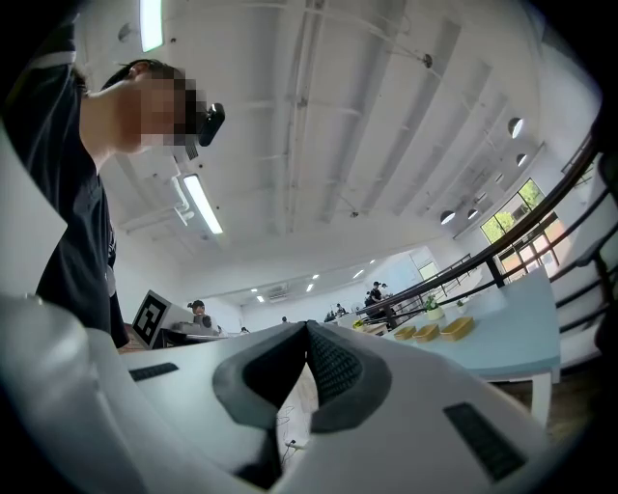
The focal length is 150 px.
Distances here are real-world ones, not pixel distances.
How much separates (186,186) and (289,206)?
190.5cm

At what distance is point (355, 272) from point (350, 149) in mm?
4259

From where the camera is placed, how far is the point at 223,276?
294.0 centimetres

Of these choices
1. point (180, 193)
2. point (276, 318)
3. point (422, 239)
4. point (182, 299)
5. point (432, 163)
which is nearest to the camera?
point (180, 193)

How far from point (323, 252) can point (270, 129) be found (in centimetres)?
280.2

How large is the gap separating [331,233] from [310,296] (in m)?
3.041

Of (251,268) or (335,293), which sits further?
(335,293)

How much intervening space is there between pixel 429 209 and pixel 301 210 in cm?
493.7

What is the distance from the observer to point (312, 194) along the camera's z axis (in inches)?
125.18

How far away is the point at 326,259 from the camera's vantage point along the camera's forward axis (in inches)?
140.98

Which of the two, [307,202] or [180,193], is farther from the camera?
[307,202]

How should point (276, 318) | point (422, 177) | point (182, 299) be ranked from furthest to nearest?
point (276, 318) > point (422, 177) > point (182, 299)

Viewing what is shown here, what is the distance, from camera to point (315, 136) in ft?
6.818

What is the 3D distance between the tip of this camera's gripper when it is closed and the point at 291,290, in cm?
551.9

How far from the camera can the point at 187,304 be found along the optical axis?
254.3 cm

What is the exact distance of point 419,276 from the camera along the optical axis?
15.358 feet

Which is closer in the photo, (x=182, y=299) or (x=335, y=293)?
(x=182, y=299)

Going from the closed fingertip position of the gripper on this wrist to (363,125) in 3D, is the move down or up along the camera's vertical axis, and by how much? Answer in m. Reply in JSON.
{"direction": "up", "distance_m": 2.158}

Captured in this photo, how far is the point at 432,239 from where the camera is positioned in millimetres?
4516

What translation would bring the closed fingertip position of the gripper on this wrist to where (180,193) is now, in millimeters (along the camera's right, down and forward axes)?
(-1552, -739, 1258)

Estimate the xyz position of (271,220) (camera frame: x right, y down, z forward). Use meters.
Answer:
(-0.859, -0.689, 3.335)

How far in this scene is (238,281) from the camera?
296.1 centimetres

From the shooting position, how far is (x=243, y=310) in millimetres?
5218

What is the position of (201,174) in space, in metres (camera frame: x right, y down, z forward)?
(-1.683, -1.192, 1.835)

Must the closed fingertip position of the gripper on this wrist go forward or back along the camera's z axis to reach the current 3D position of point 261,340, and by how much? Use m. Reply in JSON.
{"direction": "back", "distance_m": 0.034}

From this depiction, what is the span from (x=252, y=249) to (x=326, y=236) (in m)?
1.949

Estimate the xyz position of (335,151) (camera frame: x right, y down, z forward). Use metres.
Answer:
(0.524, -1.878, 2.459)
